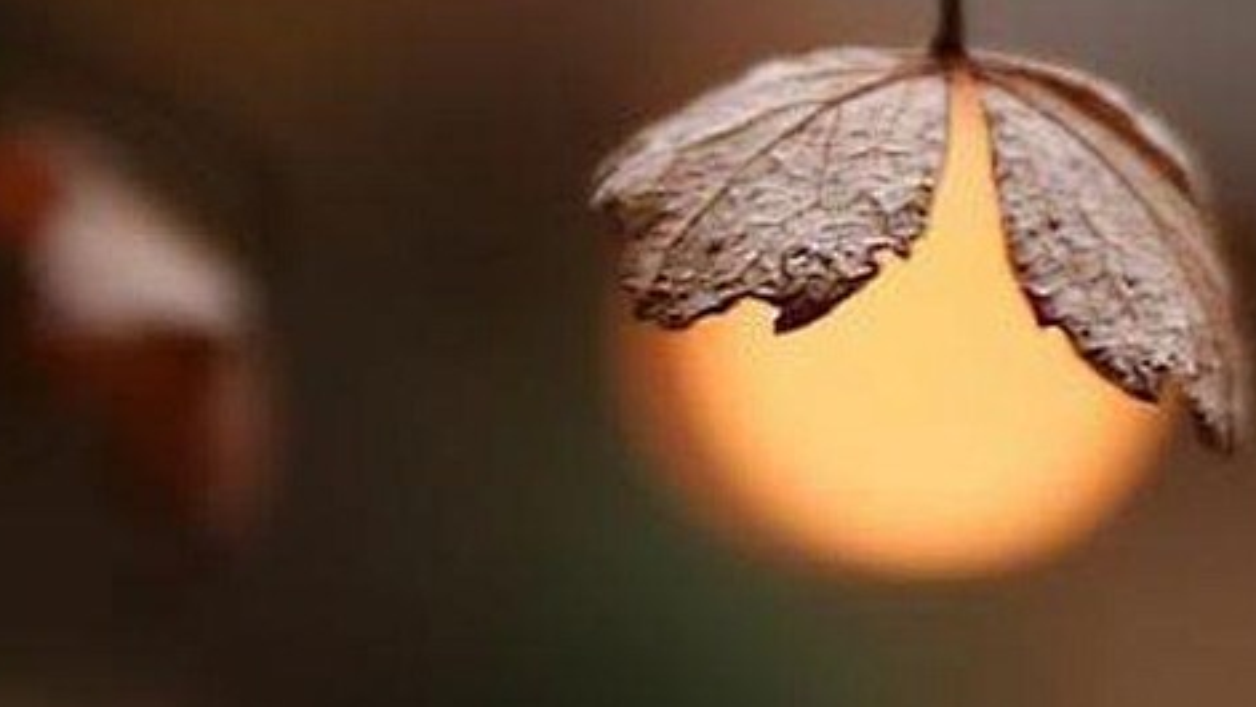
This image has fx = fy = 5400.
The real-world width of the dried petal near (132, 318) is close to 0.8 cm.
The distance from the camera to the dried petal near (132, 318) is 19.6 cm.
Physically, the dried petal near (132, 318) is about 1.7 cm in length.
